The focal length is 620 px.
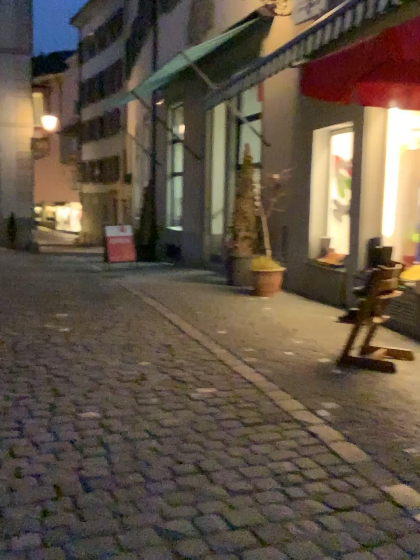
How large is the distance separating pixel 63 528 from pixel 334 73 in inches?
89.9

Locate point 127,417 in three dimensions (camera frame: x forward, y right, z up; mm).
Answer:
(3661, -481, -803)

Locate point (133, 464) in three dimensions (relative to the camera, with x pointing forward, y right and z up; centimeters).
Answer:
(303, -37, -89)

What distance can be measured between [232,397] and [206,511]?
1.51m

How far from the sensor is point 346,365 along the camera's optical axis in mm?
4726

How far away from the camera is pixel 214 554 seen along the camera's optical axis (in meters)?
2.29

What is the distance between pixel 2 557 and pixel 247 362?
2.87 meters

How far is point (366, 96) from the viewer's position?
12.3 ft

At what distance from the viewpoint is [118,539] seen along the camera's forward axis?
7.75 ft

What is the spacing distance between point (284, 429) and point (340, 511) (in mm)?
913

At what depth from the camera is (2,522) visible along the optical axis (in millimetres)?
2457

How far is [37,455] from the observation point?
121 inches

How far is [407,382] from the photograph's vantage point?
431 centimetres

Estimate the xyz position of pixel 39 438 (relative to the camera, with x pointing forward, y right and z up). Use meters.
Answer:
(3.29, -0.89, -0.83)

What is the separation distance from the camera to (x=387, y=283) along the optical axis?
4.74 metres

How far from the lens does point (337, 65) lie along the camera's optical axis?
9.41 ft
